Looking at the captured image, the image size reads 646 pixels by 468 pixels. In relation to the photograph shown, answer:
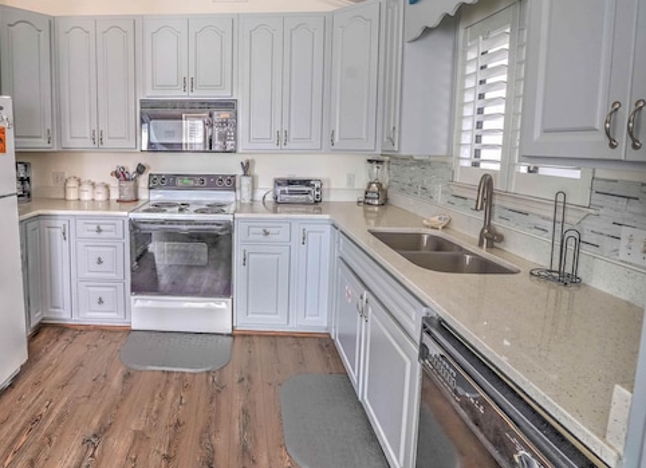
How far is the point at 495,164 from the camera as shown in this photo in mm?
2221

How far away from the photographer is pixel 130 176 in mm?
3374

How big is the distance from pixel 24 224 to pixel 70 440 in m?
1.57

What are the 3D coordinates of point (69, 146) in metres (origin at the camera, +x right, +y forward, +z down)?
(-1.98, 3.14, -0.68)

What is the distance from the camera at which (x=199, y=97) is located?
3.16 m

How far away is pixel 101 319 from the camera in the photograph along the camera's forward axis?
3.08 m

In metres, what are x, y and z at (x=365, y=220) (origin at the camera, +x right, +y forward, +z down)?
(0.26, 2.78, -0.09)

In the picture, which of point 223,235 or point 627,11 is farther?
point 223,235

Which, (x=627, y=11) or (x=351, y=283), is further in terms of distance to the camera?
(x=351, y=283)

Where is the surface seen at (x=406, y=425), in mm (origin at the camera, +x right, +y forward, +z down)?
(295, 1618, 691)

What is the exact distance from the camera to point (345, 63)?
3.10 metres

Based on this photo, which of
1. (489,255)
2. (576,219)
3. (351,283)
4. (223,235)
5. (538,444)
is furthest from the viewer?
(223,235)

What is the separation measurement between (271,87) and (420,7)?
4.09 ft

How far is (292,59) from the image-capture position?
3168mm

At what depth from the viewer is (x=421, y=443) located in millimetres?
1477

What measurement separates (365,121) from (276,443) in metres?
2.16

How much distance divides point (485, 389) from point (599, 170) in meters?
0.96

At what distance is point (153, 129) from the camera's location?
313 centimetres

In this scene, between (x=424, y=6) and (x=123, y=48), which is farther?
(x=123, y=48)

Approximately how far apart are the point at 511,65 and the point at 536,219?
741 millimetres

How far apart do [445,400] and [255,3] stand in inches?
130

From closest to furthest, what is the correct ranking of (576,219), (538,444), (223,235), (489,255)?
(538,444), (576,219), (489,255), (223,235)

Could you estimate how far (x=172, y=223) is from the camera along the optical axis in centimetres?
293
